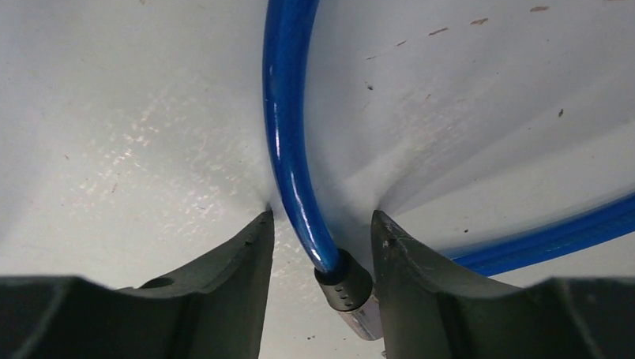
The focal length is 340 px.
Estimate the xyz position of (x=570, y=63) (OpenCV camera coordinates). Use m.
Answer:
(0.075, -0.035, 0.098)

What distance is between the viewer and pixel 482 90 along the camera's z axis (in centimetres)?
10.5

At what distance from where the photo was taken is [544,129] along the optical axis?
115 millimetres

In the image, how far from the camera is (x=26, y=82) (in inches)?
4.16

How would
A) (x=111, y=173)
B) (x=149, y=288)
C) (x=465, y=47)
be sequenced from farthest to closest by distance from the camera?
1. (x=111, y=173)
2. (x=465, y=47)
3. (x=149, y=288)

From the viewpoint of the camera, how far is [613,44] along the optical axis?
0.094 meters

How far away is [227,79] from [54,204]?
0.337ft

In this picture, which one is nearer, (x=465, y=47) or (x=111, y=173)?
(x=465, y=47)

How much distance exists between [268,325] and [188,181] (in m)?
0.138

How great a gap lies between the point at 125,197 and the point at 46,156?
30mm

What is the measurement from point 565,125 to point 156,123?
0.139 m

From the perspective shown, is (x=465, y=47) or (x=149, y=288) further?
(x=465, y=47)

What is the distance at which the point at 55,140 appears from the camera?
0.121 m

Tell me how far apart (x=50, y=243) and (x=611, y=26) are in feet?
0.769

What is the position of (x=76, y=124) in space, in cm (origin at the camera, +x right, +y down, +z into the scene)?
(-8.2, -1.9, 11.6)

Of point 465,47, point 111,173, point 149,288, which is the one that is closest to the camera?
point 149,288

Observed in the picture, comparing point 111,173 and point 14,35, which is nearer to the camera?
point 14,35

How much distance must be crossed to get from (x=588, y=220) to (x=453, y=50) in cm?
11.0

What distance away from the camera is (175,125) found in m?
0.116

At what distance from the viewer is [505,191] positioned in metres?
0.137

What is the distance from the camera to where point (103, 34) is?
0.311 feet

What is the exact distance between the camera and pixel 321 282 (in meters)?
0.154

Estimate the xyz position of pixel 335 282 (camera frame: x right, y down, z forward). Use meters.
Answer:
(0.008, 0.046, 0.151)
